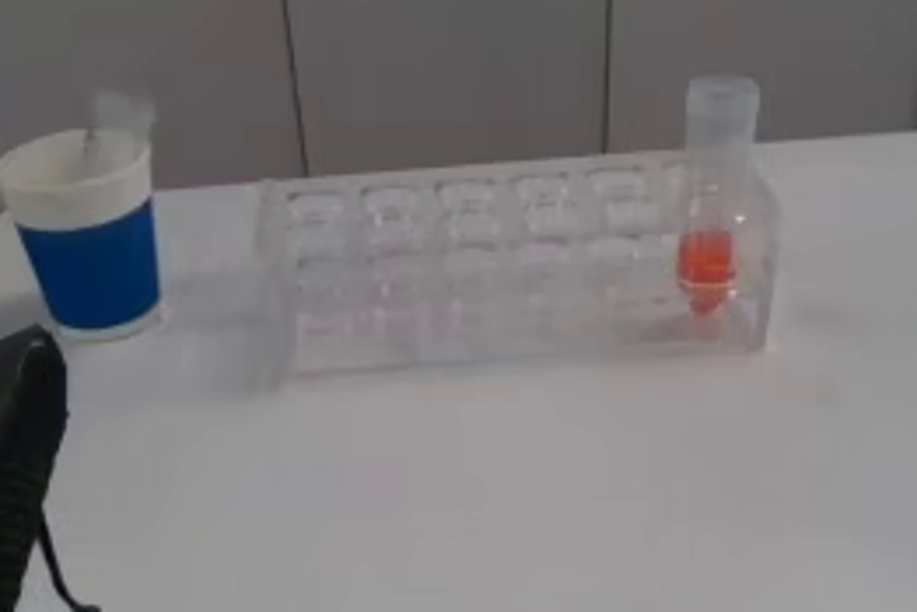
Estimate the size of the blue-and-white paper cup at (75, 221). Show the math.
Actual size ≈ 10.5 cm
Edges: (69, 134), (85, 337)
Size in the image = √((85 - 69)² + (337 - 134)²) = 204 px
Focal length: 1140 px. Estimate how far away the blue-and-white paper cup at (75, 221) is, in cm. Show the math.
Depth = focal length × actual size / size in the image = 1140 × 10.5 / 204 = 58.7 cm
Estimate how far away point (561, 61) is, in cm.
142.5
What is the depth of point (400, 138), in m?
1.469
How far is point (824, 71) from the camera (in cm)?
124.1
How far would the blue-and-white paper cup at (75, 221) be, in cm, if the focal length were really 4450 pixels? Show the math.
Depth = focal length × actual size / size in the image = 4450 × 10.5 / 204 = 229.0 cm
